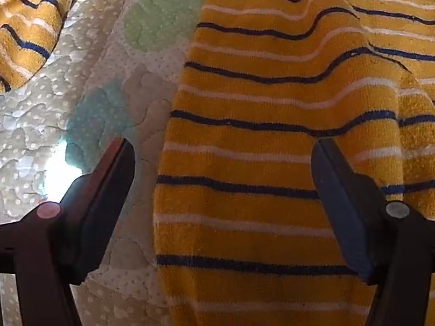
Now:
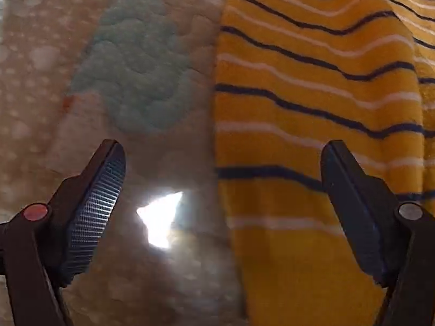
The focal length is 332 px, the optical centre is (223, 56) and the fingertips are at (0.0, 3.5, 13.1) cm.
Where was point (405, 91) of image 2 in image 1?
[377, 148]
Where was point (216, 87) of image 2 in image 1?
[158, 180]
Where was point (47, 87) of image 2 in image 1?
[28, 192]
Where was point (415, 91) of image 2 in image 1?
[393, 143]
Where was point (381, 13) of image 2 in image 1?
[349, 54]
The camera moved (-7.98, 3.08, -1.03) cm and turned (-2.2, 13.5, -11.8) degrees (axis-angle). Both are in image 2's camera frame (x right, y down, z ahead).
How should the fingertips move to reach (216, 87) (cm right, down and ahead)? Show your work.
Same point in image 1: (158, 180)
Lens distortion: large, but it mostly cancels out here
With the camera's turn undone = (158, 180) rotated by (2.2, -13.5, 11.8) degrees = (48, 150)
Parallax in x = 48 - 216 = -168 px
Pixels from centre = 48 - 223 = -175 px
Depth = (focal length * move right - pixels from centre * move ahead) / parallax = (332 * (-7.98) - (-175) * (-1.03)) / (-168) = (-2649.36 - 180.25) / (-168) = -2829.61 / (-168) = 16.8 cm
Right of the camera = (x - centre x) * depth / focal length = (216 - 223) * 16.8 / 332 = -0.4 cm
Down from the camera = (y - centre y) * depth / focal length = (87 - 56) * 16.8 / 332 = 1.6 cm
Offset = (right, down, depth) - fingertips = (-0.4, 1.6, 16.8) - (0.0, 3.5, 13.1) = (-0.4, -1.9, 3.7) cm
Between the fingers? no
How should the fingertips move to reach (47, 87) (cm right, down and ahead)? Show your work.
Same point in image 1: (28, 192)
Lens distortion: too large to triangulate
Estimated depth: about 13.9 cm
Right of the camera: about -8.2 cm
Down from the camera: about 1.5 cm
Offset = (right, down, depth) - fingertips = (-8.2, 1.5, 13.9) - (0.0, 3.5, 13.1) = (-8.2, -2.0, 0.8) cm
Between the fingers? no
